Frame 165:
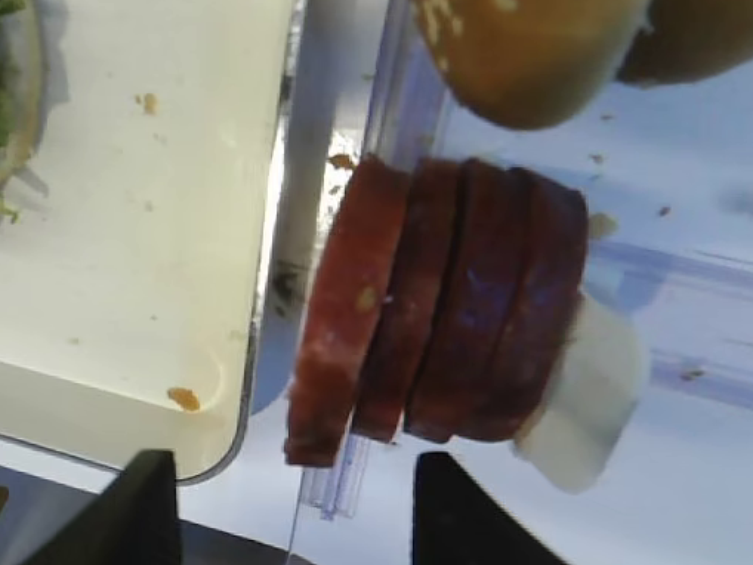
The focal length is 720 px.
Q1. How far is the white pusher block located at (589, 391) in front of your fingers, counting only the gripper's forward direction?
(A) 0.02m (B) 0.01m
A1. (A) 0.02m

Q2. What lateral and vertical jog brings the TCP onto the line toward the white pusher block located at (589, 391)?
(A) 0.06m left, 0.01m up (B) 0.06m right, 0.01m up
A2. (B) 0.06m right, 0.01m up

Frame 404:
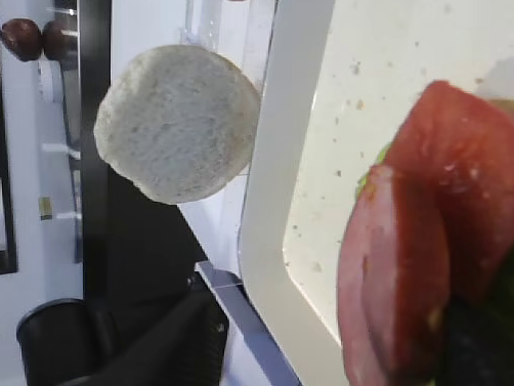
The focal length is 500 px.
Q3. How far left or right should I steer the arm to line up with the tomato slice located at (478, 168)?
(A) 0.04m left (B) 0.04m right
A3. (B) 0.04m right

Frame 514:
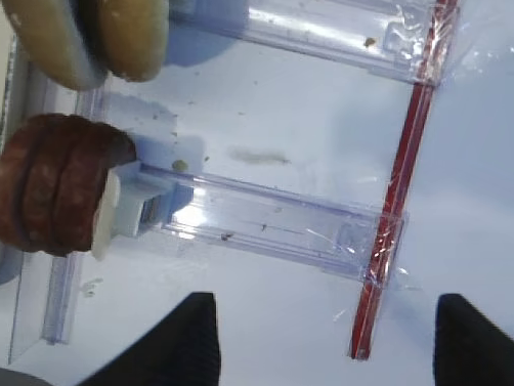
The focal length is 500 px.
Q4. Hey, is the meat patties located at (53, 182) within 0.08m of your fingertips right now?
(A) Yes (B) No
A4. (B) No

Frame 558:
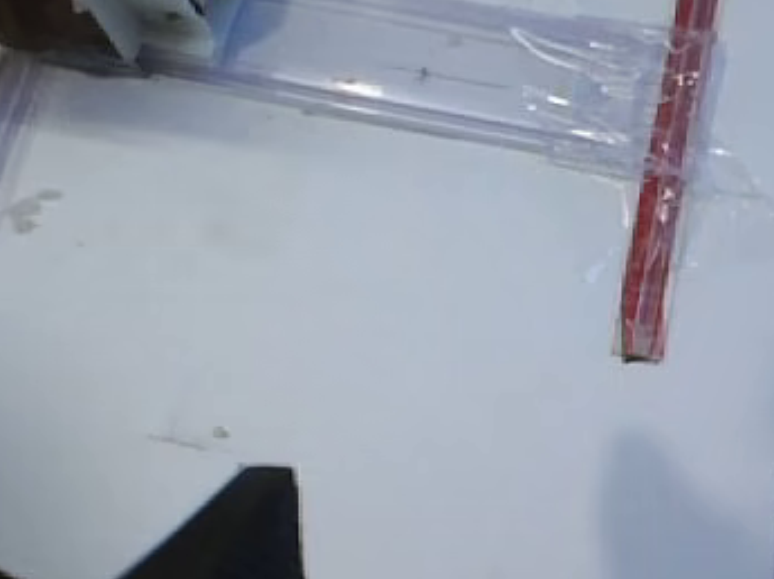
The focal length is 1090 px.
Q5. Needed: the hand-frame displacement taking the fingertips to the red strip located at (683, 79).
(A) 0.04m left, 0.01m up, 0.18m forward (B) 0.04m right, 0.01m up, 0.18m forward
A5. (B) 0.04m right, 0.01m up, 0.18m forward

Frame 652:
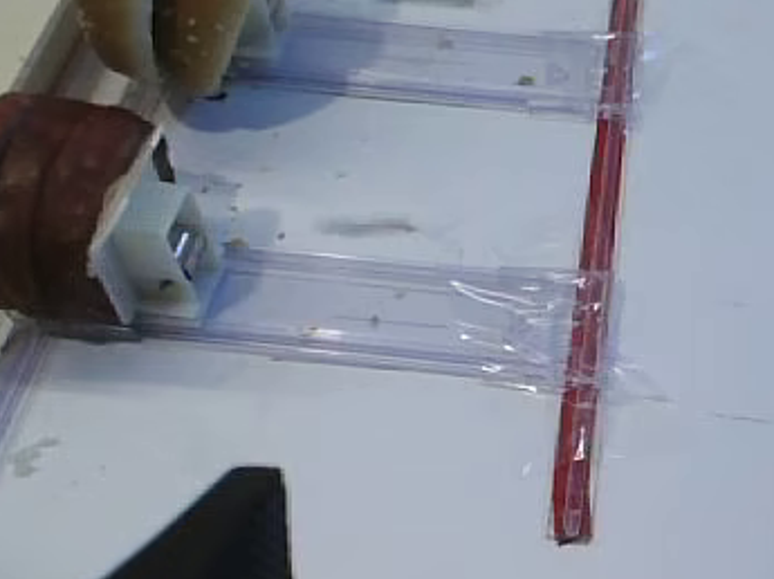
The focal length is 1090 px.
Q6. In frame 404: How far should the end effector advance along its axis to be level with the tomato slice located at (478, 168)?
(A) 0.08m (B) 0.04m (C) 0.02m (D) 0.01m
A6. (C) 0.02m

